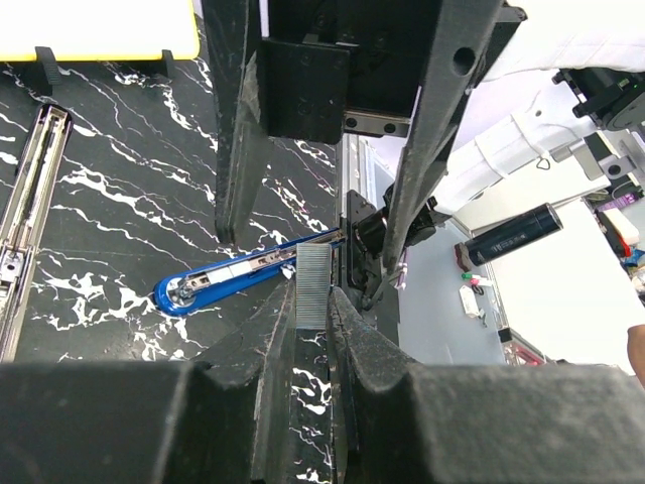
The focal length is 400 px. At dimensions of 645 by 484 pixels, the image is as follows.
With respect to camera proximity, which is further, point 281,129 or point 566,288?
point 566,288

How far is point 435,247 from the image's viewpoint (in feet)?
2.81

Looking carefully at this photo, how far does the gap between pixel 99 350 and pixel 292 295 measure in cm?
23.5

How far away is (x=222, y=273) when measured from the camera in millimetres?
376

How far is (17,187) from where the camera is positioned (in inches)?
11.84

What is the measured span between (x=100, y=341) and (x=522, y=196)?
250.5 cm

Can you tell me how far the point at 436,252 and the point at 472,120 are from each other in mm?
275

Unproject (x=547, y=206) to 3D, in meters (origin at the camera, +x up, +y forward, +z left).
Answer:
(0.085, 0.870, -0.516)

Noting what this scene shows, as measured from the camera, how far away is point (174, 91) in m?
0.49

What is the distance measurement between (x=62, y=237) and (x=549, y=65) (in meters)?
0.41

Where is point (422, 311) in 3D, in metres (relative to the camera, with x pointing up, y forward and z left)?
(-0.115, 0.683, -0.186)

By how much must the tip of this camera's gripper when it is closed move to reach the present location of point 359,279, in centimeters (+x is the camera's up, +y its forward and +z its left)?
(-3.2, 42.6, -6.6)

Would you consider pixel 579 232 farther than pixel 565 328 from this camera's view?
Yes

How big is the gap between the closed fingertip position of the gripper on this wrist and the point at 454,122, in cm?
8.9

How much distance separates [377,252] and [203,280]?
0.32m

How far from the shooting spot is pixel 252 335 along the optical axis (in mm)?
93

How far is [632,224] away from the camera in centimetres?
242.7

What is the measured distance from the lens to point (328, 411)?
42.5 cm

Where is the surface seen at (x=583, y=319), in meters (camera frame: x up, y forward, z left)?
(-0.325, 1.699, -1.165)

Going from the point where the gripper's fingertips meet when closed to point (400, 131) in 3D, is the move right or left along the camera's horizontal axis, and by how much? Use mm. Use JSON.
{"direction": "right", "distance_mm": 44}

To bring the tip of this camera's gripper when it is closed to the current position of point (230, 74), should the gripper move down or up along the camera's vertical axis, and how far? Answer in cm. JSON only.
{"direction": "up", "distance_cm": 8.1}

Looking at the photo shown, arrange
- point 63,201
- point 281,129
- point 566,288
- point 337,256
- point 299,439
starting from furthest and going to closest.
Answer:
1. point 566,288
2. point 337,256
3. point 299,439
4. point 63,201
5. point 281,129

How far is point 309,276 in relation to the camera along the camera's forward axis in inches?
5.78

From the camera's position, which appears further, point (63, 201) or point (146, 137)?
point (146, 137)

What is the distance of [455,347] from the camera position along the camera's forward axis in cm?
70.4

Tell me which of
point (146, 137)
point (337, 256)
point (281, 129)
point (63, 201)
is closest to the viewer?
point (281, 129)

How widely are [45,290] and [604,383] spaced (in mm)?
339
